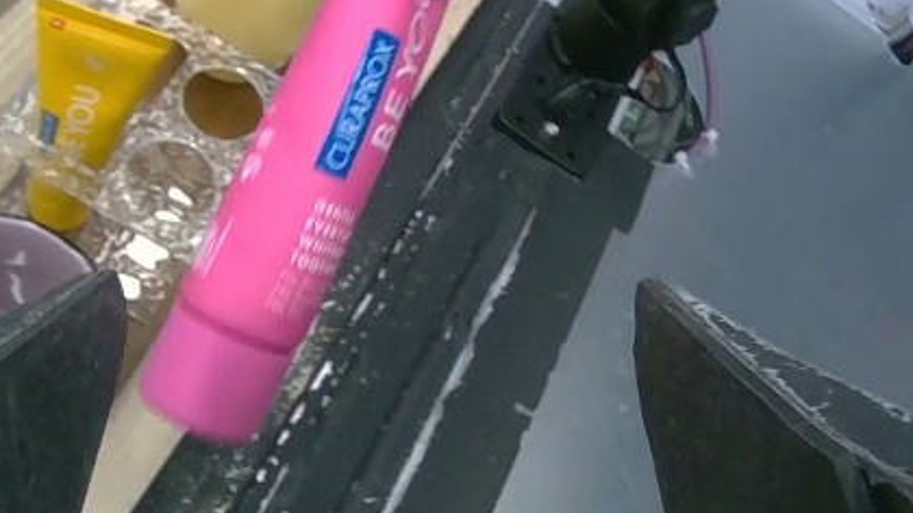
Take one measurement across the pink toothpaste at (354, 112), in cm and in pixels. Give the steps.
Actual size ≈ 2.7 cm
Edge pixels: (285, 80), (397, 133)
Size in the image = √((397 - 285)² + (133 - 80)²) = 124 px
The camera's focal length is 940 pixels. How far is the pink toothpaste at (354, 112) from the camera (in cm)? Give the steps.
Depth = focal length × actual size / size in the image = 940 × 2.7 / 124 = 20.5 cm
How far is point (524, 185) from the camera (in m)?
0.585
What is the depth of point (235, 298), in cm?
19.1
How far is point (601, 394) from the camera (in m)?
0.528
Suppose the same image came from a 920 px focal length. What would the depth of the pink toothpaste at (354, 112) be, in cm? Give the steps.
Depth = focal length × actual size / size in the image = 920 × 2.7 / 124 = 20.0 cm
